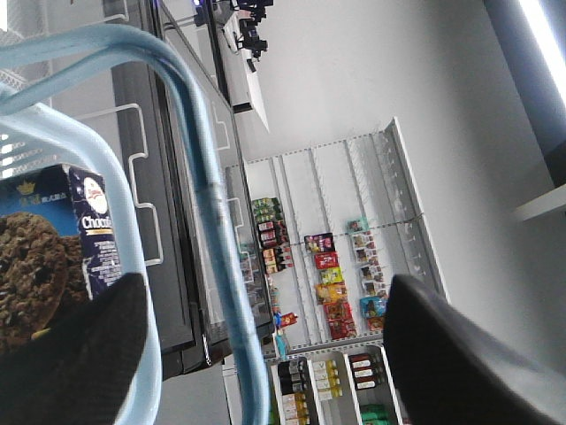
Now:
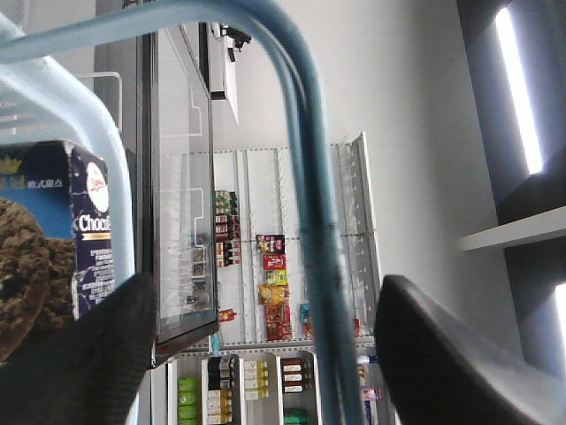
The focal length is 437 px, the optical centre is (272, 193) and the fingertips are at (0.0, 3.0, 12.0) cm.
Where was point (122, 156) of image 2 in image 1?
[120, 171]
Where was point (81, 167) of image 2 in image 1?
[79, 182]
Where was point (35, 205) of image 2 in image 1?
[50, 214]
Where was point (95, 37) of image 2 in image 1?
[73, 79]
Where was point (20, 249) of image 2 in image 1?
[44, 247]
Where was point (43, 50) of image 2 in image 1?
[32, 100]
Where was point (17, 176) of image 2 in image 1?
[34, 195]
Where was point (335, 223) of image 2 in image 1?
[215, 183]
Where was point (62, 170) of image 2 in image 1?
[64, 185]
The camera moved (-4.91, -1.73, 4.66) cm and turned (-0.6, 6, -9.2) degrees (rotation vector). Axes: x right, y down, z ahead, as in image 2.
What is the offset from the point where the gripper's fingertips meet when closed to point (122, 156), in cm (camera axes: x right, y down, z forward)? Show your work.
In image 1: (120, 171)
Lens distortion: small
With the camera's turn undone = (120, 171) rotated by (0.6, -6, 9.2) degrees = (73, 137)
Shift in x = 73 - 122 = -49 px
Pixels from centre = 73 - 272 = -199 px
Depth = (focal length × move right - pixels from centre × move ahead) / shift = (437 × (-4.91) - (-199) × 4.66) / (-49) = (-2145.67 - (-927.34)) / (-49) = -1218.33 / (-49) = 24.9 cm
Right of the camera = (x - centre x) × depth / focal length = (122 - 272) × 24.9 / 437 = -8.5 cm
Down from the camera = (y - centre y) × depth / focal length = (156 - 193) × 24.9 / 437 = -2.1 cm
Offset = (right, down, depth) - fingertips = (-8.5, -2.1, 24.9) - (0.0, 3.0, 12.0) = (-8.5, -5.1, 12.9) cm
Between the fingers? no
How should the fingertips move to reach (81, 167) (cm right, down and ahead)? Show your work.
In image 1: (79, 182)
Lens distortion: small
With the camera's turn undone = (79, 182) rotated by (0.6, -6, 9.2) degrees = (26, 141)
Shift in x = 26 - 81 = -55 px
Pixels from centre = 26 - 272 = -246 px
Depth = (focal length × move right - pixels from centre × move ahead) / shift = (437 × (-4.91) - (-246) × 4.66) / (-55) = (-2145.67 - (-1146.36)) / (-55) = -999.31 / (-55) = 18.2 cm
Right of the camera = (x - centre x) × depth / focal length = (81 - 272) × 18.2 / 437 = -8.0 cm
Down from the camera = (y - centre y) × depth / focal length = (167 - 193) × 18.2 / 437 = -1.1 cm
Offset = (right, down, depth) - fingertips = (-8.0, -1.1, 18.2) - (0.0, 3.0, 12.0) = (-8.0, -4.1, 6.2) cm
Between the fingers? no
